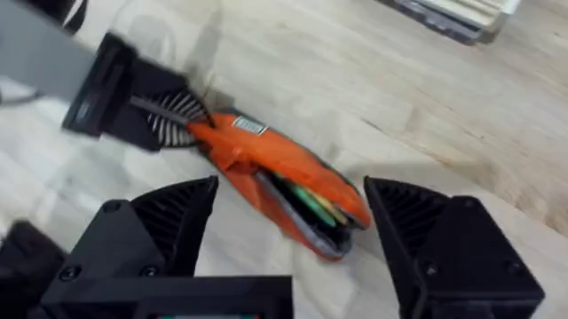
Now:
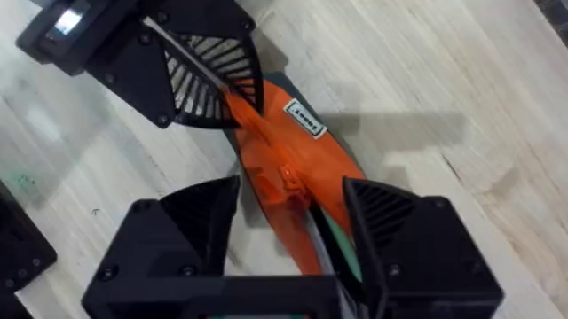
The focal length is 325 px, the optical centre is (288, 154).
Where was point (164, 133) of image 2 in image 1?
[169, 178]
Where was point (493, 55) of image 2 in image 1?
[364, 41]
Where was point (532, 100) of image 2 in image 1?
[404, 58]
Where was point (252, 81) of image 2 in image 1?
[201, 111]
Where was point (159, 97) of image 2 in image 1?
[145, 134]
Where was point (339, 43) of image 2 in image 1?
[262, 75]
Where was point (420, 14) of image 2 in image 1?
[306, 36]
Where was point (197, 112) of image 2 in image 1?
[174, 142]
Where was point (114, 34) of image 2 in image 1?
[110, 106]
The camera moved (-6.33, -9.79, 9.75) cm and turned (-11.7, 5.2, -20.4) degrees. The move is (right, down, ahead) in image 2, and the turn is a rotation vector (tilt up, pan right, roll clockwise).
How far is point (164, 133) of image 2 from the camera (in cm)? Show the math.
Same point in image 1: (169, 178)
Lens distortion: small
Corrected for the turn = (169, 178) rotated by (11.7, -5.2, 20.4) degrees = (143, 61)
Shift in y = 61 - 133 = -72 px
Pixels from centre = 61 - 154 = -93 px
Depth = (focal length * move down - pixels from centre * move ahead) / shift = (325 * (-9.79) - (-93) * 9.75) / (-72) = (-3181.75 - (-906.75)) / (-72) = -2275 / (-72) = 31.6 cm
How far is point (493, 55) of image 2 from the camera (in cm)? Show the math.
Same point in image 1: (364, 41)
Lens distortion: small
Corrected for the turn = (364, 41) rotated by (11.7, -5.2, 20.4) degrees = (388, -3)
Shift in x = 388 - 493 = -105 px
Pixels from centre = 388 - 288 = 100 px
Depth = (focal length * move right - pixels from centre * move ahead) / shift = (325 * (-6.33) - 100 * 9.75) / (-105) = (-2057.25 - 975) / (-105) = -3032.25 / (-105) = 28.9 cm
